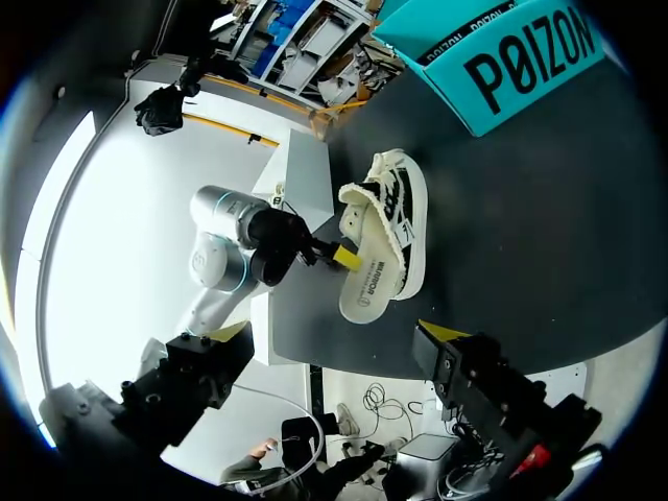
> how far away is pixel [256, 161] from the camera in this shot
Depth: 184.5 centimetres.
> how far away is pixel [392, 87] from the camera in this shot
Depth: 45.0 centimetres.
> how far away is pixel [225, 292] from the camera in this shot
Depth: 40.1 centimetres.
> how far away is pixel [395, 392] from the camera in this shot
Depth: 107.0 centimetres.
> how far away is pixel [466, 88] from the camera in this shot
Depth: 18.4 centimetres.
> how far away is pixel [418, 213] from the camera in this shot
Depth: 31.7 centimetres.
